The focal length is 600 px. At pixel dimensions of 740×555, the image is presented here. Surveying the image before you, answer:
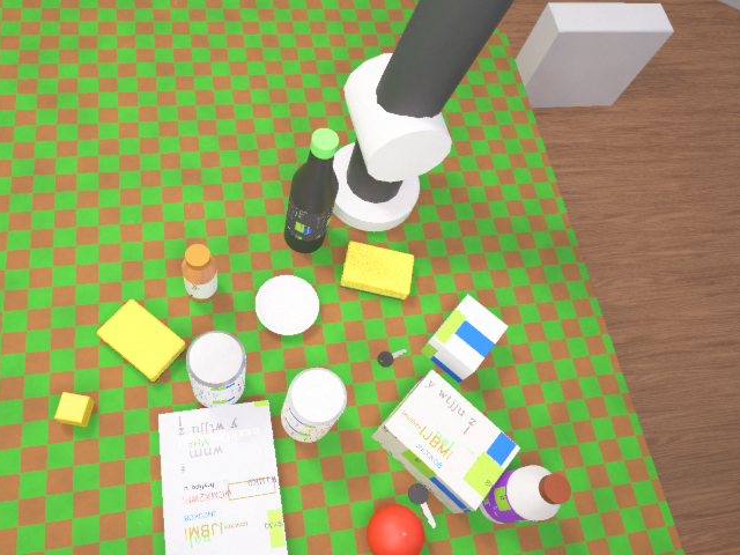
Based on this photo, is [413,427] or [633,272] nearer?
[413,427]

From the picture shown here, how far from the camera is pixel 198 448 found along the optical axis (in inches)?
27.91

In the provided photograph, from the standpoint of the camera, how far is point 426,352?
0.83 m

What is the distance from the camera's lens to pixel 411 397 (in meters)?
0.73

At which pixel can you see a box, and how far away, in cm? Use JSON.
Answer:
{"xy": [464, 339], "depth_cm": 79.9}

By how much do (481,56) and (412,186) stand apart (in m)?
0.35

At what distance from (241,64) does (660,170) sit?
172.5 centimetres

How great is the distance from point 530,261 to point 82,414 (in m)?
0.66

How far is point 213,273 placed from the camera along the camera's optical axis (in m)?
0.75

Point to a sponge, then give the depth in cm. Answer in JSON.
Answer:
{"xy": [142, 340], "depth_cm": 74.5}

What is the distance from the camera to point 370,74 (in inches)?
29.29

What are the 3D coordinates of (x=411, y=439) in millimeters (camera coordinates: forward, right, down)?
(714, 47, 191)

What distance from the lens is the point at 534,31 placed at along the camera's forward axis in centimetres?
199.0

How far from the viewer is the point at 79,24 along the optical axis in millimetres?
955

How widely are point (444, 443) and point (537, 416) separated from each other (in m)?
0.18

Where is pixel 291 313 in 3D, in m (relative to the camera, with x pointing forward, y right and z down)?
(0.824, -0.108, 0.050)

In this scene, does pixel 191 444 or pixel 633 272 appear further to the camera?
pixel 633 272

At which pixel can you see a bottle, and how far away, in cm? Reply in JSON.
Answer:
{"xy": [312, 194], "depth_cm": 73.6}

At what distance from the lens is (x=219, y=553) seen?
2.195 feet

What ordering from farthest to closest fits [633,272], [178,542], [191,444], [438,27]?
1. [633,272]
2. [191,444]
3. [178,542]
4. [438,27]
